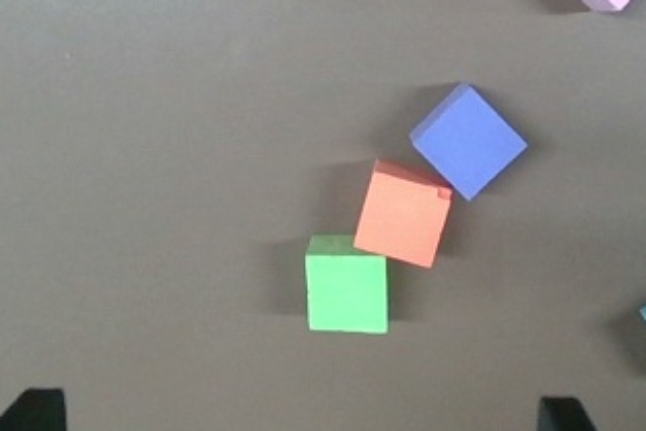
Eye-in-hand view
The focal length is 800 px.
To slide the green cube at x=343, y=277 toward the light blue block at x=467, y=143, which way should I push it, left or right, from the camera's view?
Right.

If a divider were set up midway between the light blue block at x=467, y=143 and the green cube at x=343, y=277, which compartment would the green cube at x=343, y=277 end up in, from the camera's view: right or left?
Left.

